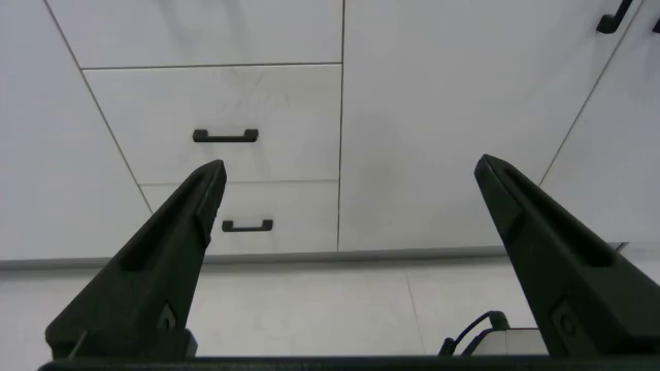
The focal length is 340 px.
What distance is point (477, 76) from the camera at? I'd say 503 mm.
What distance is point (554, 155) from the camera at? I'd say 606 mm.
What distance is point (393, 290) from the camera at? I'd say 810 mm.
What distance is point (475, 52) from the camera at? I'd say 479 mm.
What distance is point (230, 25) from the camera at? I'd say 450 mm.
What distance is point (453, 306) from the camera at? I'd say 783 mm.
